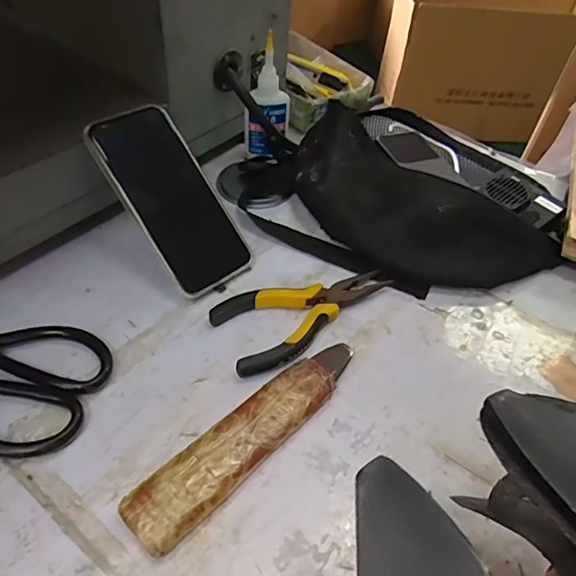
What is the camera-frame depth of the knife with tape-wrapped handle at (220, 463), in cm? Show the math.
Edges: (135, 535), (346, 344)
Real size across the view ~ 19.2 cm
Size in pixels = sqrt((346 - 135)**2 + (535 - 344)**2) = 285 px
Focal length ~ 490 px
Distance from the camera = focal length * real size / size in pixels = 490 * 19.2 / 285 = 33.0 cm
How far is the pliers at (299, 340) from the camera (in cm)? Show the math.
Edges: (209, 320), (391, 281)
Real size across the view ~ 15.3 cm
Size in pixels = sqrt((391 - 209)**2 + (320 - 281)**2) = 186 px
Distance from the camera = focal length * real size / size in pixels = 490 * 15.3 / 186 = 40.3 cm
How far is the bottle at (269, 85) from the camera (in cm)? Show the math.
Edges: (268, 29), (268, 156)
Real size across the view ~ 13.2 cm
Size in pixels = 156 - 29 = 127 px
Distance from the camera = focal length * real size / size in pixels = 490 * 13.2 / 127 = 50.9 cm
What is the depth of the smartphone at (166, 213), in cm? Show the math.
Edges: (116, 115), (222, 285)
Real size across the view ~ 17.0 cm
Size in pixels = sqrt((222 - 116)**2 + (285 - 115)**2) = 200 px
Distance from the camera = focal length * real size / size in pixels = 490 * 17.0 / 200 = 41.6 cm
